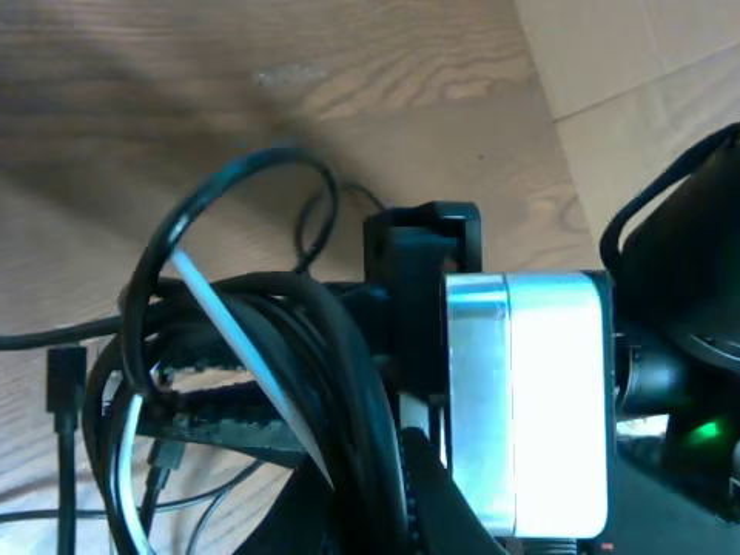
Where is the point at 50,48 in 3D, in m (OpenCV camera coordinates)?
(-0.205, -0.147, 0.319)

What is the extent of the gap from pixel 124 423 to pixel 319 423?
7.6 centimetres

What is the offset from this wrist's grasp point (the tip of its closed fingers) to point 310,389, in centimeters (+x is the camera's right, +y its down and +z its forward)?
(-0.9, -1.5, -1.3)

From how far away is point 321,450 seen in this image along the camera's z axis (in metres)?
0.077

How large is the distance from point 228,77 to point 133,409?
34.3 cm

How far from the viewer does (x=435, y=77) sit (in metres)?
0.601

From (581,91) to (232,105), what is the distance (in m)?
0.589

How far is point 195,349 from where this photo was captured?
0.126 metres

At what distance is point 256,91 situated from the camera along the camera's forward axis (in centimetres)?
42.2

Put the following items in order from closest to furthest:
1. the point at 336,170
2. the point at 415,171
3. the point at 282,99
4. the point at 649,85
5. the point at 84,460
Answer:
the point at 84,460
the point at 282,99
the point at 336,170
the point at 415,171
the point at 649,85

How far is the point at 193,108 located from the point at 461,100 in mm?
368

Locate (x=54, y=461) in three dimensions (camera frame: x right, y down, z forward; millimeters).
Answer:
(-181, 106, 285)

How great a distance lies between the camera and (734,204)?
0.419 feet

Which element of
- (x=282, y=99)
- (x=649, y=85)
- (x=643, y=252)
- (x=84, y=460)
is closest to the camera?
(x=643, y=252)

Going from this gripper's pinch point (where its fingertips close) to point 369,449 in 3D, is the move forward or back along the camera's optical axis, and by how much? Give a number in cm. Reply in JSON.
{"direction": "back", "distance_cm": 2.2}

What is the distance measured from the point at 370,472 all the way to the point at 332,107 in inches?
17.70

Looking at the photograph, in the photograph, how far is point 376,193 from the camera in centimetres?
50.0

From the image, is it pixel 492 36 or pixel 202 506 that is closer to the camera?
pixel 202 506

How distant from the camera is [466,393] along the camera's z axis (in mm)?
101

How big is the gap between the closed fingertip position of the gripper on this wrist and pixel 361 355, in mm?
26

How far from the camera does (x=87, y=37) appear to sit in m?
0.336

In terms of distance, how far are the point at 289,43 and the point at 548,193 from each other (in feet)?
1.504

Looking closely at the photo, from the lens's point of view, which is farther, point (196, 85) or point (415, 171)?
point (415, 171)

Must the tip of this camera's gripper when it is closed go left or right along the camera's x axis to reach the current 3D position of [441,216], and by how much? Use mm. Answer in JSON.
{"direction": "right", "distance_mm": 20}

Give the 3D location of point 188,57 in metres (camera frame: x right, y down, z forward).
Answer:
(-0.140, -0.169, 0.385)

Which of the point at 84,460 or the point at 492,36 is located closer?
the point at 84,460

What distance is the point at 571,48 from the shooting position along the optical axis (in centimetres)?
75.8
